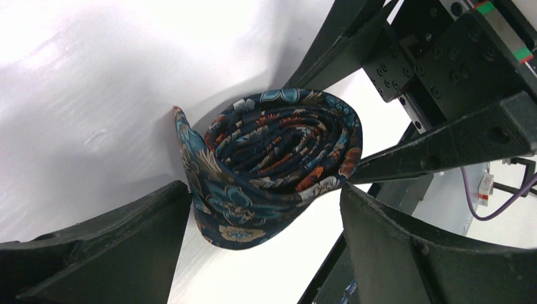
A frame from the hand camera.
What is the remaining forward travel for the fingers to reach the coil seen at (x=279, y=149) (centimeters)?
3.5 centimeters forward.
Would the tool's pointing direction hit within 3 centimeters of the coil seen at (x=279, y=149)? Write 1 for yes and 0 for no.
1
